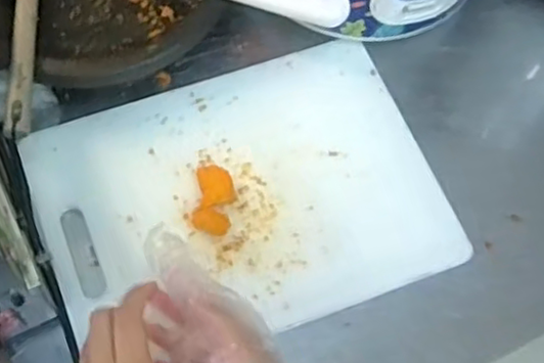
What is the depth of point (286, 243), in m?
0.620
